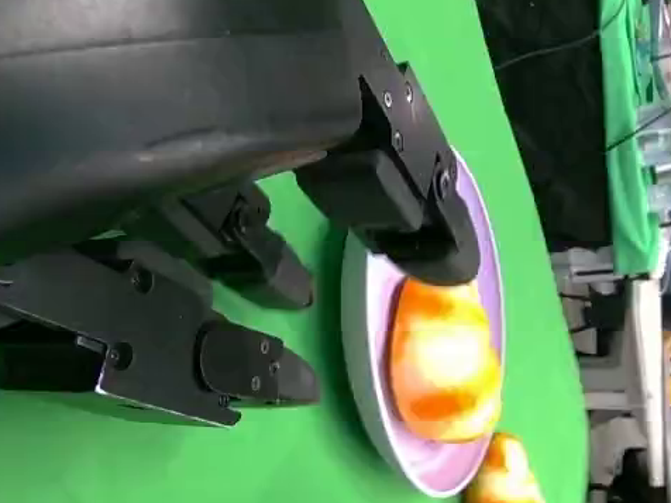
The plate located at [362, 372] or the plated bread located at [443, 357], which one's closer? The plate is closer.
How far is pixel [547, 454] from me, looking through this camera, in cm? I'd say 54.0 cm.
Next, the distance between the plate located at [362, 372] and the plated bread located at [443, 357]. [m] It comes to 0.055 m.
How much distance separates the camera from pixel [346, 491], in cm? About 24.4 cm from the camera.
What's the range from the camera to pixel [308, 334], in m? 0.236 m.
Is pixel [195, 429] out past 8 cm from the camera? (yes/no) Yes
